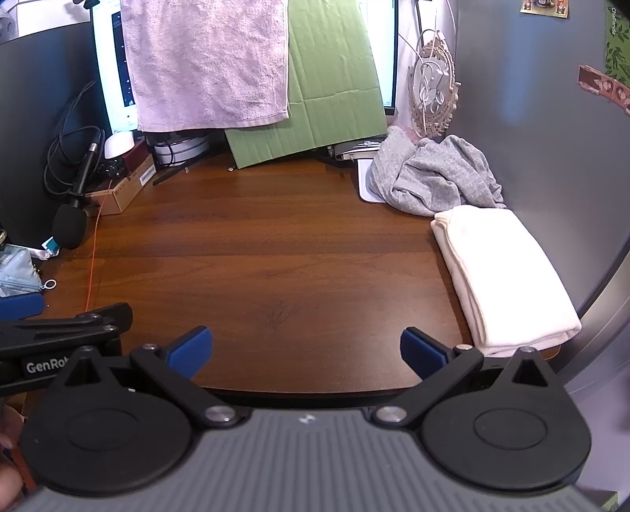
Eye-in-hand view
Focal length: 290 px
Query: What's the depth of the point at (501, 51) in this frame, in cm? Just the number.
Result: 32.6
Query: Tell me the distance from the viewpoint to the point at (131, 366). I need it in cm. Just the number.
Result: 7.4
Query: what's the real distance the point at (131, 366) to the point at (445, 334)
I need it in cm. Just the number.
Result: 32.1
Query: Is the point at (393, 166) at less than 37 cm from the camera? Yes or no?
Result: No.
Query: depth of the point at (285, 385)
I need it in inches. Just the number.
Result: 11.1
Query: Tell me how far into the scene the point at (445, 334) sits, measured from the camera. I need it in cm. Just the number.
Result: 31.2
